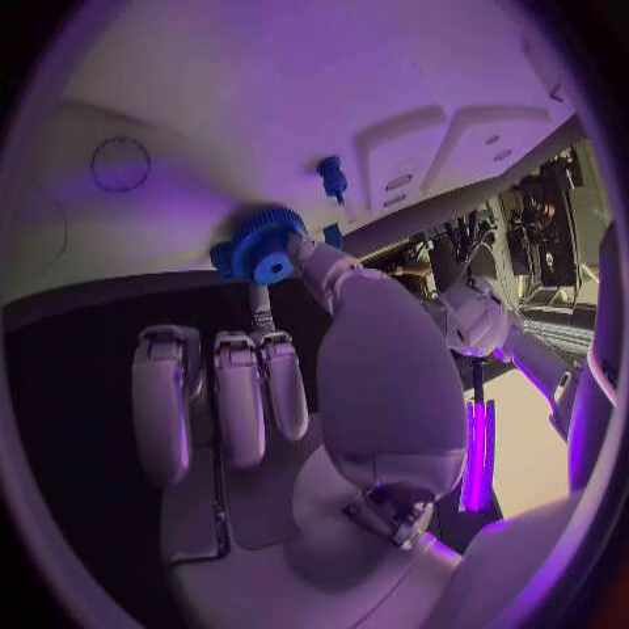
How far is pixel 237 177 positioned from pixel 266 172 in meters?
0.015

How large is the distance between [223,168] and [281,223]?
55 mm

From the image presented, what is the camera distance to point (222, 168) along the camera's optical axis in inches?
2.51

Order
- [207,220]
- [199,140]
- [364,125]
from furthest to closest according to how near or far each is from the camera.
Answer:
[207,220], [364,125], [199,140]

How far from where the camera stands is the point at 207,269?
6.18 inches

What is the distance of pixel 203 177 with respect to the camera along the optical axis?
6.3 cm

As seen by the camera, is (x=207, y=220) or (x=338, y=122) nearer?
(x=338, y=122)

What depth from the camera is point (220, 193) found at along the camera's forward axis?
78 mm

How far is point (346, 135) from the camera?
0.072 metres

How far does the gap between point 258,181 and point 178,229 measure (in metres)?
0.054

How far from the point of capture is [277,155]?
7.1cm

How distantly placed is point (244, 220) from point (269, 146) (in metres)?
0.057

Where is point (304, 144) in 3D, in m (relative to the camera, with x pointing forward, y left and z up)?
(0.071, 0.002, 0.066)

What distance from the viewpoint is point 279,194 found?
10.4 centimetres

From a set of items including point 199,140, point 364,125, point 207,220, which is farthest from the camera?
point 207,220

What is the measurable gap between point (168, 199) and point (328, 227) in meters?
0.161

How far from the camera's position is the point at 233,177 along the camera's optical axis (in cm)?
7.3

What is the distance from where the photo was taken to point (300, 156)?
7.8cm

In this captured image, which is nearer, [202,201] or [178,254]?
[202,201]

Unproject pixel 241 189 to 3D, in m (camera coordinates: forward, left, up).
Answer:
(0.083, 0.037, 0.055)

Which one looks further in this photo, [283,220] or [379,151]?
[283,220]

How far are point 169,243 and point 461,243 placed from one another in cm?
83.1

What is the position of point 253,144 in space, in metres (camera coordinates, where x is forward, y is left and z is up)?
(0.060, 0.024, 0.058)
